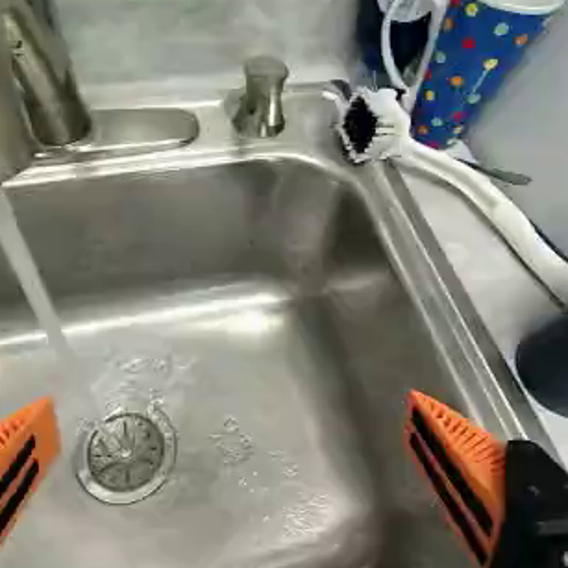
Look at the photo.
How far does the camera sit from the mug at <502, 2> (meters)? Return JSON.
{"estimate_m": 0.329}
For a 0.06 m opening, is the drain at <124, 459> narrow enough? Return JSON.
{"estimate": false}
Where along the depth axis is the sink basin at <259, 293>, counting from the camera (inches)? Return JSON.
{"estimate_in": 22.3}
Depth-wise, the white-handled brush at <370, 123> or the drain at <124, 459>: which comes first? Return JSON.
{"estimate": "white-handled brush"}
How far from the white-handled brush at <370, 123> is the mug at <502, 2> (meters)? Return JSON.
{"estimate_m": 0.123}
